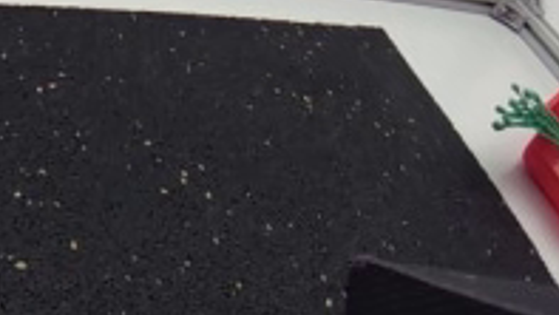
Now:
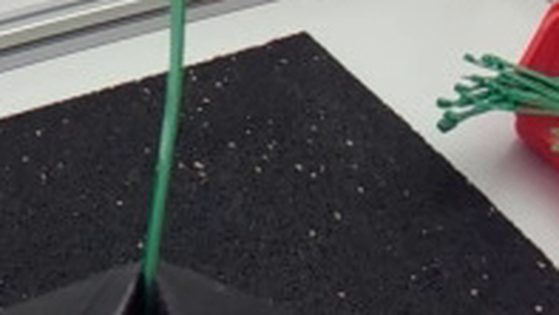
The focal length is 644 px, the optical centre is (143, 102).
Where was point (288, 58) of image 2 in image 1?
[368, 43]
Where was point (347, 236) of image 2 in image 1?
[409, 184]
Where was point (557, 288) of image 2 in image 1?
[540, 271]
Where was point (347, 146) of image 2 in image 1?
[409, 122]
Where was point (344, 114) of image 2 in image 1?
[408, 99]
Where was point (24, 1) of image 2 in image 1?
out of view
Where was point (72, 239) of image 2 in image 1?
[215, 123]
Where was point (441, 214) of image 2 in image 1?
[470, 192]
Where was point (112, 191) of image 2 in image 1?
[243, 96]
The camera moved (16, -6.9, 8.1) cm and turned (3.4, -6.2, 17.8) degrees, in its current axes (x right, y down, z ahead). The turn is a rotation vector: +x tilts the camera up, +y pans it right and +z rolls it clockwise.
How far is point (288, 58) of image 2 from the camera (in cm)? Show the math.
Same point in image 1: (368, 43)
Lens distortion: too large to triangulate
Depth by eye ≈ 55.6 cm
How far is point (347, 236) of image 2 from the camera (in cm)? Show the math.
Same point in image 1: (409, 184)
Lens distortion: too large to triangulate
Depth by eye ≈ 39.6 cm
